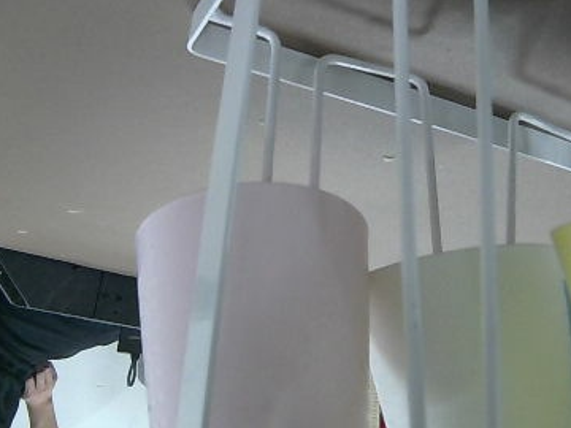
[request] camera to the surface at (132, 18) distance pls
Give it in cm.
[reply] 27.5
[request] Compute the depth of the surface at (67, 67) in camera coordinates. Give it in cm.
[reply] 32.2
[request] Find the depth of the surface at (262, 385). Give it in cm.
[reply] 19.2
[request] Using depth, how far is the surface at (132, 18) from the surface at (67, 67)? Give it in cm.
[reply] 6.0
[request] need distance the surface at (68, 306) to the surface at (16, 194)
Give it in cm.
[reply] 22.6
